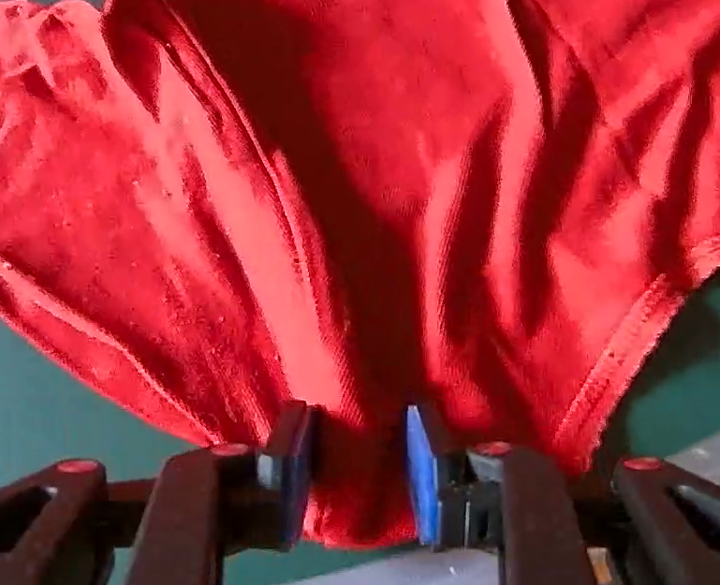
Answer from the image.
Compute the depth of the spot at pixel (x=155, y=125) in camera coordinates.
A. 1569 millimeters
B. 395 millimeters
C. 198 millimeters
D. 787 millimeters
C

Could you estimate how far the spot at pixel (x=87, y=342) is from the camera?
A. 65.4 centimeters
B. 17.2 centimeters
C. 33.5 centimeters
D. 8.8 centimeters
B

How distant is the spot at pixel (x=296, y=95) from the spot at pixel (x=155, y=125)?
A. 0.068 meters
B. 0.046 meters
B

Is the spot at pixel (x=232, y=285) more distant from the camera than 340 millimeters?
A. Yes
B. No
B

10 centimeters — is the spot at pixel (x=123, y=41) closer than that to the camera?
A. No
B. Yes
A

